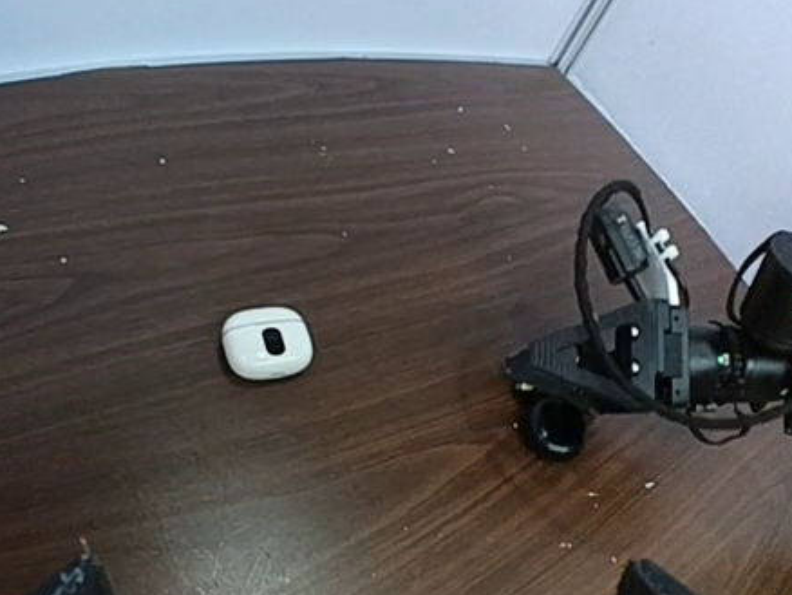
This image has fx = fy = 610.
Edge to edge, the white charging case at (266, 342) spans 53 millimeters.
